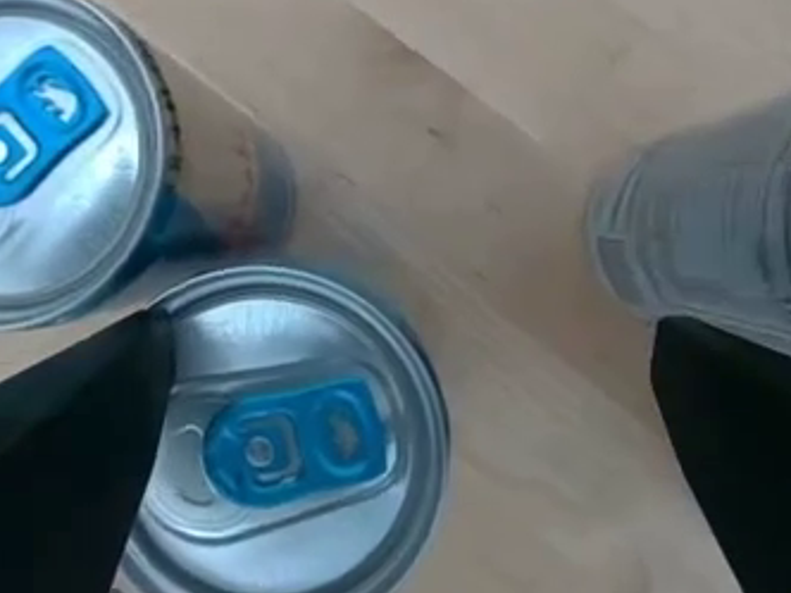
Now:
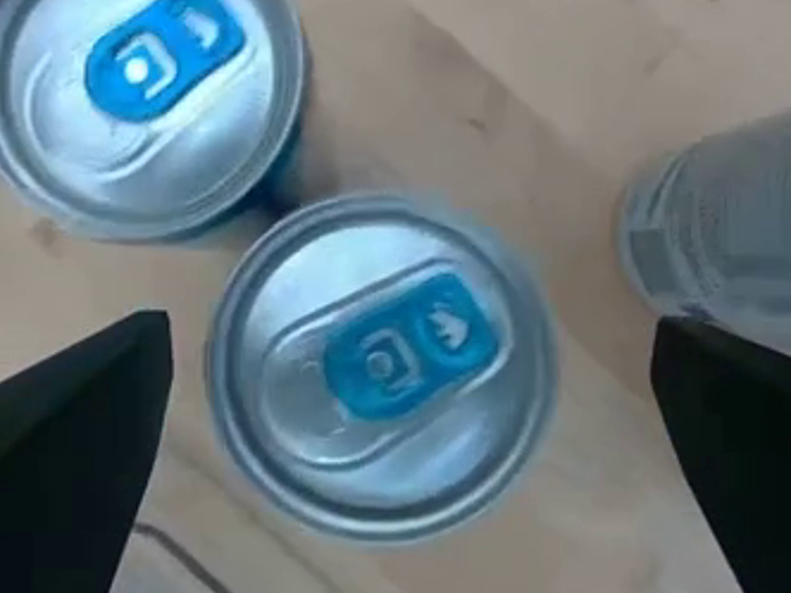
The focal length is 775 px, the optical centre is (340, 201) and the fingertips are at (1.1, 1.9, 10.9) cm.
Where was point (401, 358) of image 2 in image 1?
[282, 448]
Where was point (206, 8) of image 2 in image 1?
[63, 79]
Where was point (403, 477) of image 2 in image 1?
[285, 566]
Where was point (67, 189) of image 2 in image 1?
out of view
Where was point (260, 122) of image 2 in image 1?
[127, 197]
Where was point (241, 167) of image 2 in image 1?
[113, 246]
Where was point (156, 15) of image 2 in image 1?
[10, 91]
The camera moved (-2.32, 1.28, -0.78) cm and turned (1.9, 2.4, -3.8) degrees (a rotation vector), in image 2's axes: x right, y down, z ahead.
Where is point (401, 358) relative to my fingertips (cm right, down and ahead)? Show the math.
Same point in image 1: (282, 448)
Lens distortion: small
With the camera's turn undone = (282, 448) rotated by (-1.9, -2.4, 3.8) degrees = (231, 472)
Shift in x = 231 − 401 = -170 px
Pixels from centre = 231 − 340 = -109 px
Depth = (focal length × move right − pixels from centre × move ahead) ÷ shift = (775 × (-2.32) − (-109) × (-0.78)) ÷ (-170) = (-1798 − 85.02) ÷ (-170) = -1883.02 ÷ (-170) = 11.1 cm
Right of the camera = (x − centre x) × depth ÷ focal length = (401 − 340) × 11.1 ÷ 775 = 0.9 cm
Down from the camera = (y − centre y) × depth ÷ focal length = (358 − 201) × 11.1 ÷ 775 = 2.2 cm
From the fingertips = (right, down, depth) − fingertips = (0.9, 2.2, 11.1) − (1.1, 1.9, 10.9) = (-0.2, 0.3, 0.2) cm
If I closed now, would that point be between the fingertips? yes
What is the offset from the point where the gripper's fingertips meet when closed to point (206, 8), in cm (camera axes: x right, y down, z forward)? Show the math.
Same point in image 1: (63, 79)
Lens distortion: small
With the camera's turn undone = (63, 79) rotated by (-1.9, -2.4, 3.8) degrees = (35, 84)
Shift in x = 35 − 206 = -171 px
Pixels from centre = 35 − 340 = -305 px
Depth = (focal length × move right − pixels from centre × move ahead) ÷ shift = (775 × (-2.32) − (-305) × (-0.78)) ÷ (-171) = (-1798 − 237.9) ÷ (-171) = -2035.9 ÷ (-171) = 11.9 cm
Right of the camera = (x − centre x) × depth ÷ focal length = (206 − 340) × 11.9 ÷ 775 = -2.1 cm
Down from the camera = (y − centre y) × depth ÷ focal length = (8 − 201) × 11.9 ÷ 775 = -3.0 cm
From the fingertips = (right, down, depth) − fingertips = (-2.1, -3.0, 11.9) − (1.1, 1.9, 10.9) = (-3.2, -4.9, 1.0) cm
If I closed now, would that point be between the fingertips? no
